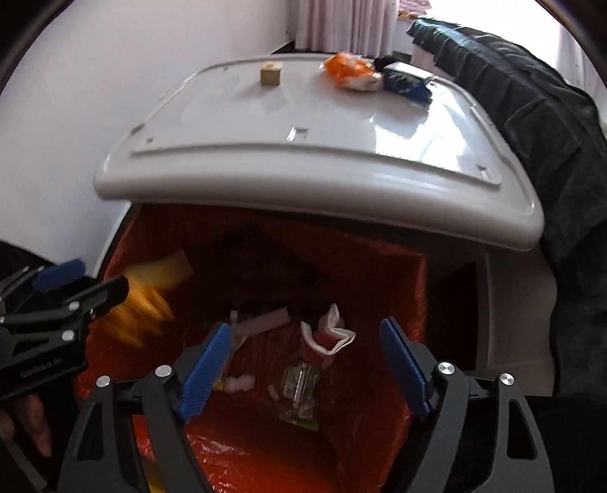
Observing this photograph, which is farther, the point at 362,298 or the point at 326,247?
the point at 362,298

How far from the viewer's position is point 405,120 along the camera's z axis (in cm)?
24.7

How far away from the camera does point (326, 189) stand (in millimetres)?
186

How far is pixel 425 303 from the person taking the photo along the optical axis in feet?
0.641

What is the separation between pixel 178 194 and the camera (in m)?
0.205

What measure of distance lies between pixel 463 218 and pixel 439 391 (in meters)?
0.173

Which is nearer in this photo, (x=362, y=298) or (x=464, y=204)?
(x=464, y=204)

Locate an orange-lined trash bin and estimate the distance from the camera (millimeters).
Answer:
(410, 288), 211 millimeters

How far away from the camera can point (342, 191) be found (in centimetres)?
18.5

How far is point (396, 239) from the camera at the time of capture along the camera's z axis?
0.725ft

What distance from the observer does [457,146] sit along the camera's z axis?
0.744 feet

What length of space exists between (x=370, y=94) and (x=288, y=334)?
46.1cm

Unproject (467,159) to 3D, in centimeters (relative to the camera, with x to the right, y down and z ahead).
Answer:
(19.9, -12.8, 21.5)

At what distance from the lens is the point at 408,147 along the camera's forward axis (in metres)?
0.218

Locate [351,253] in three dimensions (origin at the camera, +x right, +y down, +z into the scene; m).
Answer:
(0.048, -0.010, 0.244)

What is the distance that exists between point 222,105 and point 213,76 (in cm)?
19.8

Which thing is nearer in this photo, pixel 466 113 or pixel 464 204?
pixel 464 204

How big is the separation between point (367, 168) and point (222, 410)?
0.478 m
